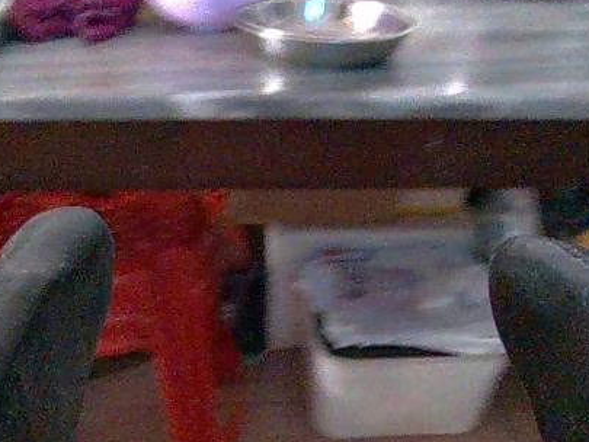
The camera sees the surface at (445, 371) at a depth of 90.5 cm.
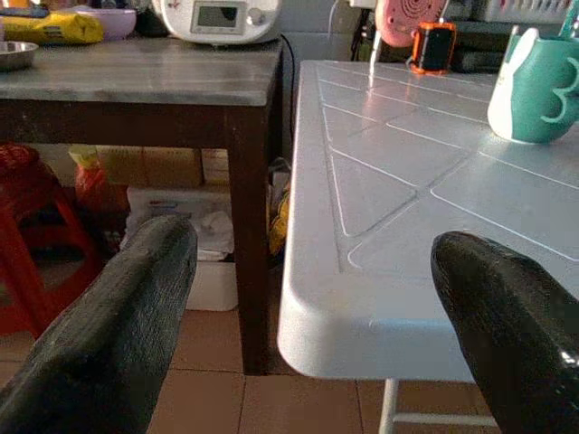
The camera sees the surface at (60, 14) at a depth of 77.6 cm.
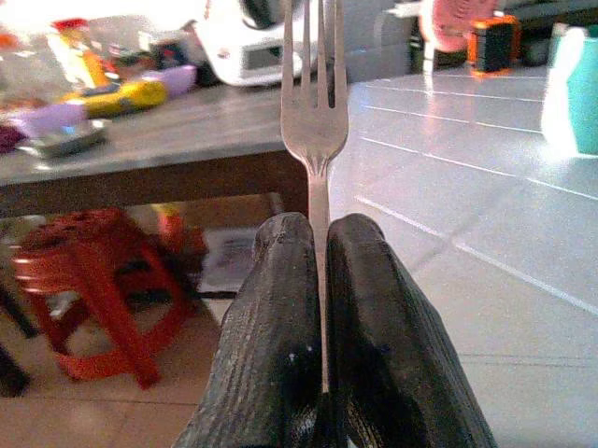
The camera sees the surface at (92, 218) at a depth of 99.5 cm.
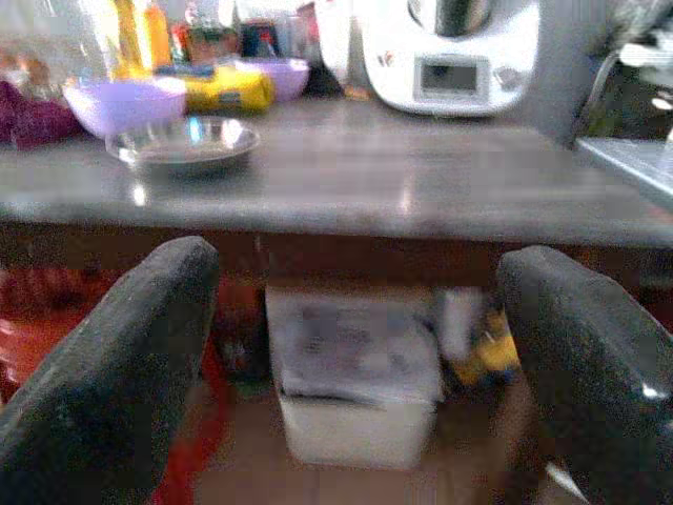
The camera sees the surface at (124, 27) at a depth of 83.1 cm.
